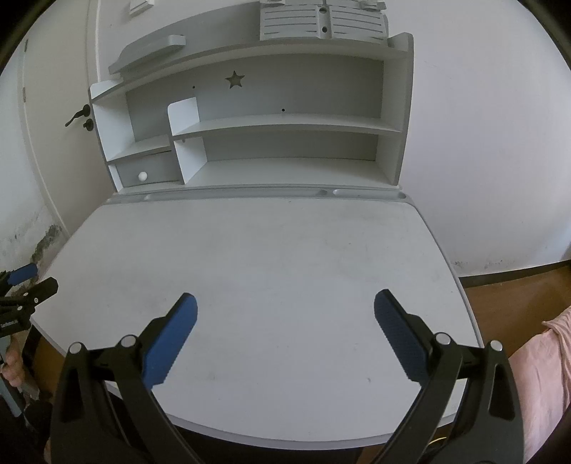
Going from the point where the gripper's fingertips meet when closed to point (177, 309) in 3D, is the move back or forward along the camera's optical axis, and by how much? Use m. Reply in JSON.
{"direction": "back", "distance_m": 0.041}

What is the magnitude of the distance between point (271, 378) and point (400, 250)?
23.8 cm

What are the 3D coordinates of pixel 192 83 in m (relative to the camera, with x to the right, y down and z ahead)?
(-0.244, -0.393, 0.436)

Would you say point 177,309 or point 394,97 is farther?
point 394,97

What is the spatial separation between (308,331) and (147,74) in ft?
1.758

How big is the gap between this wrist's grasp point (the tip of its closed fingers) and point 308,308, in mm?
111

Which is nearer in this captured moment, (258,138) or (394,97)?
(394,97)

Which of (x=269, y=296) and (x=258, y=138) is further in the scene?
(x=258, y=138)

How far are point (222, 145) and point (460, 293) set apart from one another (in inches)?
24.28

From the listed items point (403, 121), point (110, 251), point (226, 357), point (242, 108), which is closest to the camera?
point (226, 357)

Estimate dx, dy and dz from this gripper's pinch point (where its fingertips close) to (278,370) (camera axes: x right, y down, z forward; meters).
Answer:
(-0.008, 0.091, 0.047)

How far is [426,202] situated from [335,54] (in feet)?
1.848

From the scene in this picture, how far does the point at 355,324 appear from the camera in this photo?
209 mm

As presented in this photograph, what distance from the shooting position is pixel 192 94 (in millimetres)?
455

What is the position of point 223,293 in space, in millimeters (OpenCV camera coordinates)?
(-75, 70, 248)

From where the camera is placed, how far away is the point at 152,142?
0.470 meters

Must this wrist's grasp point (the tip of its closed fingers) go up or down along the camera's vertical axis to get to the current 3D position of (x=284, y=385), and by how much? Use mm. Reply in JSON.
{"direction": "down", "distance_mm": 100}

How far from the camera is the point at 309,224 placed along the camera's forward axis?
1.116 feet

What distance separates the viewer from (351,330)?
0.203 metres

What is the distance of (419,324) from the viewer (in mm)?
74

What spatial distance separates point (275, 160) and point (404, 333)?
1.756 ft

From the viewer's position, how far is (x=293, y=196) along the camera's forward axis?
0.406 metres

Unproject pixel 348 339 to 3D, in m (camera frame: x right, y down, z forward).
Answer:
(0.062, 0.106, 0.196)

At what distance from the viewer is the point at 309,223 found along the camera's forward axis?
0.342 metres

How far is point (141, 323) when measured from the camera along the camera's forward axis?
0.209 m

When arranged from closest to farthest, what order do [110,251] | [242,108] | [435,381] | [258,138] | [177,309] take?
[435,381] < [177,309] < [110,251] < [242,108] < [258,138]

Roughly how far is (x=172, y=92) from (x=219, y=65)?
0.507 ft
